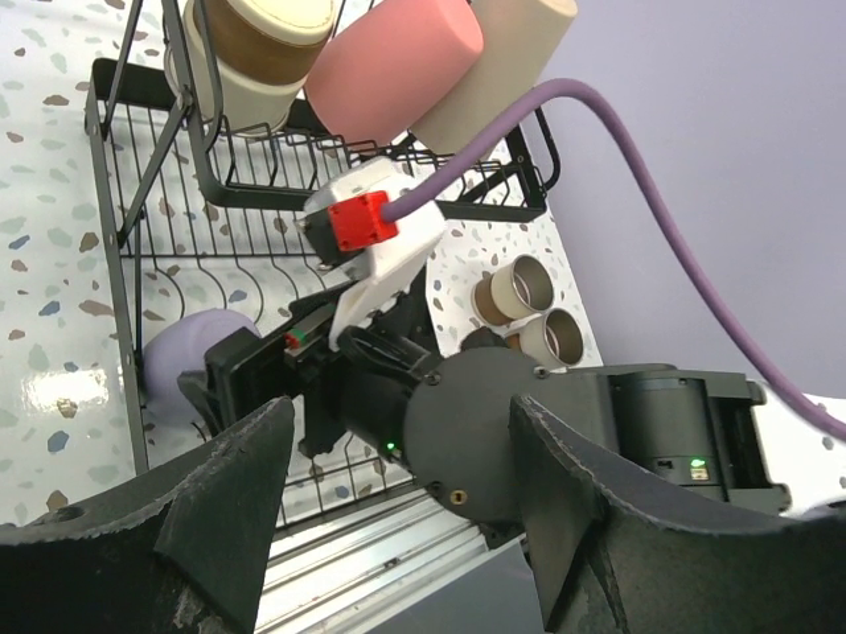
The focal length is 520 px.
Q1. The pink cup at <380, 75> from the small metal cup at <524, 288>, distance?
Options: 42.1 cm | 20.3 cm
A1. 42.1 cm

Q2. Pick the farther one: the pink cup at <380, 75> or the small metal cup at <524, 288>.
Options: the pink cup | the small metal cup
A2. the small metal cup

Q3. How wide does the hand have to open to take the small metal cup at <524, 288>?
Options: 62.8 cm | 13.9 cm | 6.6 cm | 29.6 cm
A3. 6.6 cm

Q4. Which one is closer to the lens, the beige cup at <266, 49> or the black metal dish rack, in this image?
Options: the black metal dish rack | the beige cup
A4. the beige cup

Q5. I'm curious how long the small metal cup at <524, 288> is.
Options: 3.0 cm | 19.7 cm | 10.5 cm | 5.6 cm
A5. 10.5 cm

